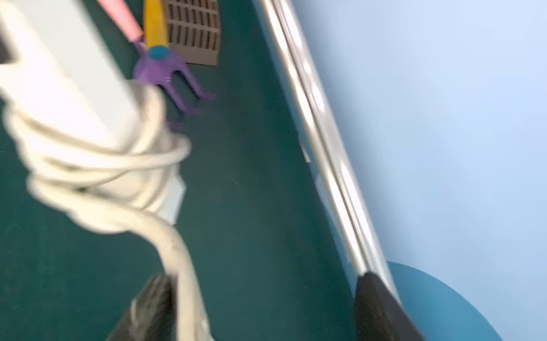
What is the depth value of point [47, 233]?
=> About 35.7 centimeters.
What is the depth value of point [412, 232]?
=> About 51.0 centimeters.
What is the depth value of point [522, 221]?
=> About 41.4 centimeters.
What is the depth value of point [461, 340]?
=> About 50.4 centimeters.
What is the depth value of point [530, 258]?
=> About 42.1 centimeters.
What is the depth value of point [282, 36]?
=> About 49.9 centimeters.
